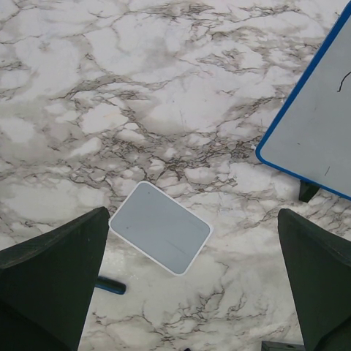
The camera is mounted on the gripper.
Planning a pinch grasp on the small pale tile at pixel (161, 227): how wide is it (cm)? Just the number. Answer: 6.8
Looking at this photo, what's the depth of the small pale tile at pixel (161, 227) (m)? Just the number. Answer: 0.323
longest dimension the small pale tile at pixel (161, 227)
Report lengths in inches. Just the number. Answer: 4.0
